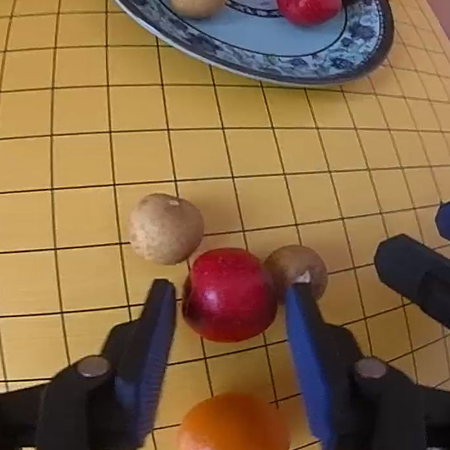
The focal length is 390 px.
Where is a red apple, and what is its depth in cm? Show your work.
Pixel: (231, 296)
Edges: (182, 295), (277, 295)
Span in the image = 277 − 182 = 95 px
Physical span ≈ 2.9 cm
Depth = focal length × physical span / span in the image = 390 × 2.9 / 95 = 11.9 cm
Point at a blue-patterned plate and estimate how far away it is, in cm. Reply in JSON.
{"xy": [363, 54], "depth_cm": 19.4}
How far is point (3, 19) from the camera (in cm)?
15.3
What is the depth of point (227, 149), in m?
0.163
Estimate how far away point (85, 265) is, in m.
0.130
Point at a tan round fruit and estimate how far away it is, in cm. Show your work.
Pixel: (165, 229)
Edges: (129, 220), (202, 240)
Span in the image = √((202 − 129)² + (240 − 220)²) = 76 px
Physical span ≈ 2.4 cm
Depth = focal length × physical span / span in the image = 390 × 2.4 / 76 = 12.3 cm
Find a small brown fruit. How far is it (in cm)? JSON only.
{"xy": [297, 267], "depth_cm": 12.9}
